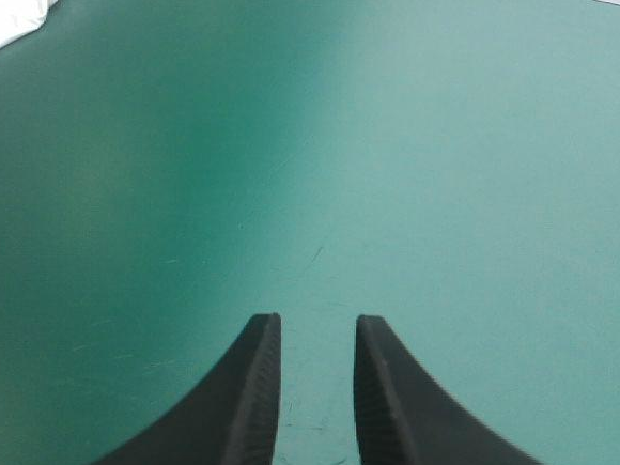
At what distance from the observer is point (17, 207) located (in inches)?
16.81

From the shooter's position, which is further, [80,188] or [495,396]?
[80,188]

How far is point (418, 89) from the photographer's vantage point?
51.1 centimetres

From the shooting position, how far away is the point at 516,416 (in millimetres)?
359

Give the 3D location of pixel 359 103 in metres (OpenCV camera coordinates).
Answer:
(0.047, -0.123, 0.499)

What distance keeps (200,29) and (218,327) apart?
1.066 feet

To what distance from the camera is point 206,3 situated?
564 millimetres

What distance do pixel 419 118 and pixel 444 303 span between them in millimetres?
185

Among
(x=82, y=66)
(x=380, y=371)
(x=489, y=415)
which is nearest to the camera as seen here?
(x=380, y=371)

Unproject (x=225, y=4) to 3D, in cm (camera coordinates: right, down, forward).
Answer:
(-9.1, -24.5, 56.4)

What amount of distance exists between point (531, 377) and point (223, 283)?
229 millimetres

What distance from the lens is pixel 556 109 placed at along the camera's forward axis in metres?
0.504

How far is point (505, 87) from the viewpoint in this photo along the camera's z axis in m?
0.516

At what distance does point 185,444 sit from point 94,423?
0.317 m

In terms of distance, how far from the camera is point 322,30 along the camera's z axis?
0.549 meters

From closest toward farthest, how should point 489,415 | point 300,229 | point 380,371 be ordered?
point 380,371 < point 489,415 < point 300,229

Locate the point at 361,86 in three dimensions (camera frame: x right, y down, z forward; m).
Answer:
(0.051, -0.143, 0.510)

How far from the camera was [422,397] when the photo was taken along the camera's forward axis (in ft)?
0.280

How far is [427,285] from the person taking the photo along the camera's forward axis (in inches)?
15.94

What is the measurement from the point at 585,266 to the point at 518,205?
69 mm

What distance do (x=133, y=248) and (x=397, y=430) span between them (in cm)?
36.8

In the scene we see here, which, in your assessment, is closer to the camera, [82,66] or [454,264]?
[454,264]

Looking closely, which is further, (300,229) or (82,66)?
(82,66)
